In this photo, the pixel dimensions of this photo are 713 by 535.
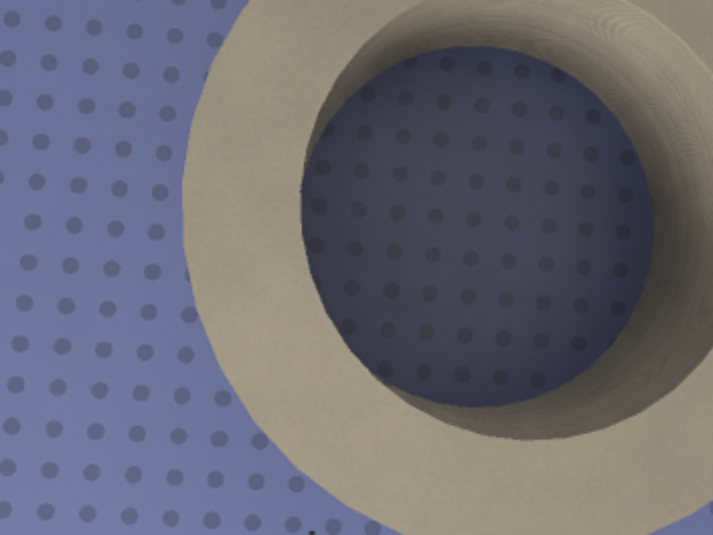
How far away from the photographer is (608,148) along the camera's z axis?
0.704 feet

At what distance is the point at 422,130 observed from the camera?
0.212 metres

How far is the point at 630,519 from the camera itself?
0.164 meters

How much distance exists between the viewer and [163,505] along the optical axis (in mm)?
206

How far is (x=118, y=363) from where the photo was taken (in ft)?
0.678

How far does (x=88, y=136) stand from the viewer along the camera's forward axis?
20.7 cm

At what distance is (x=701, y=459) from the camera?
0.165 meters
